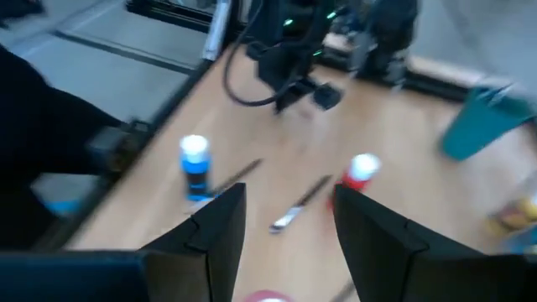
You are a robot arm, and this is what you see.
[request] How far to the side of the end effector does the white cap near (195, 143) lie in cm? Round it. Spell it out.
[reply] left nine centimetres
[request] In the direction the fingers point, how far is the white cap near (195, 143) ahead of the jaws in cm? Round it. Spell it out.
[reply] twenty centimetres
